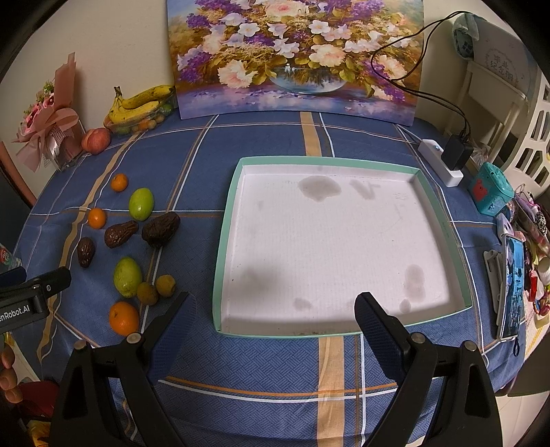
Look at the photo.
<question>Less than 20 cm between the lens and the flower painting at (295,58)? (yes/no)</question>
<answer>No.</answer>
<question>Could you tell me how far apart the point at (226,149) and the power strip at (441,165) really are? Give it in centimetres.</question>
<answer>I'd say 41.4 cm.</answer>
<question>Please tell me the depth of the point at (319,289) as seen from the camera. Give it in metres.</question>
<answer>0.212 m, roughly.</answer>
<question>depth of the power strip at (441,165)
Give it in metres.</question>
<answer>It's 0.298 m away.</answer>
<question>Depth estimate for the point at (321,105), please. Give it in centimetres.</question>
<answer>40.4 cm from the camera.</answer>
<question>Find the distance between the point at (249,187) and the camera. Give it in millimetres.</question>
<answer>The camera is 289 mm from the point at (249,187).</answer>
